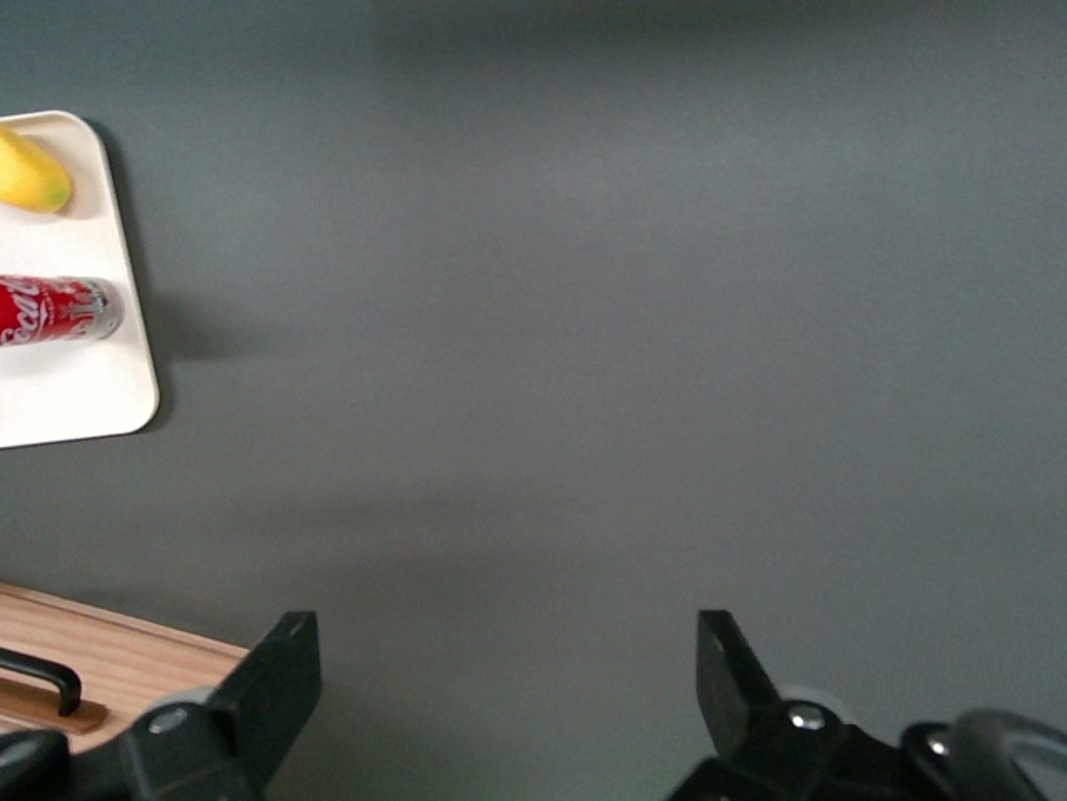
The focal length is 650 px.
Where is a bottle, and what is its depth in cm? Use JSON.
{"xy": [49, 311], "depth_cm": 46.4}
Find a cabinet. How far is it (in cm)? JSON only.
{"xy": [117, 668], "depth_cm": 53.0}
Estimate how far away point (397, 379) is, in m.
0.550
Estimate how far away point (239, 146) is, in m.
0.522
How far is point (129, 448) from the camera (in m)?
0.568
